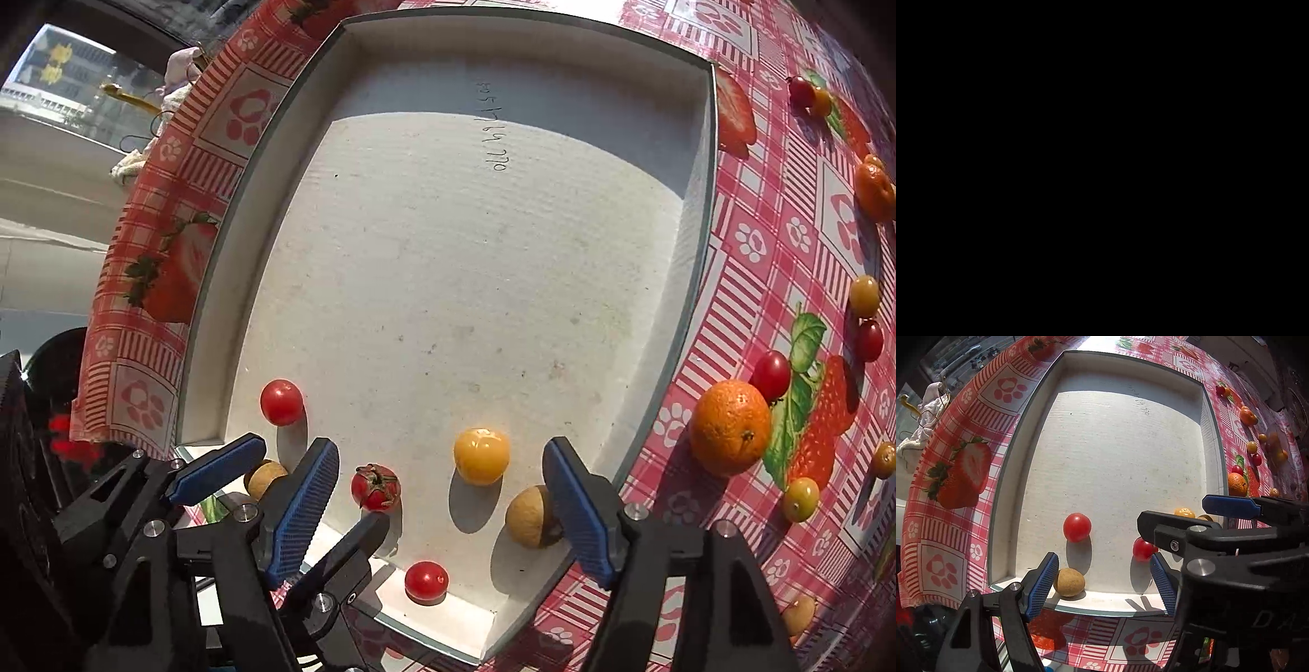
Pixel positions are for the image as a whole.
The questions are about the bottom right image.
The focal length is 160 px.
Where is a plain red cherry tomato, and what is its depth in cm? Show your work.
Position in the image: (1076, 527)
Edge pixels: (1077, 512), (1077, 542)
Size in pixels = 542 − 512 = 30 px
Physical size ≈ 2.3 cm
Depth = focal length × physical size / size in pixels = 160 × 2.3 / 30 = 12.3 cm
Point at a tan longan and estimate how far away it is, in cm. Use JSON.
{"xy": [1069, 582], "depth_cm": 11.3}
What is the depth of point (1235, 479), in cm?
14.1
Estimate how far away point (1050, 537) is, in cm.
13.5
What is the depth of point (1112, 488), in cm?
14.4
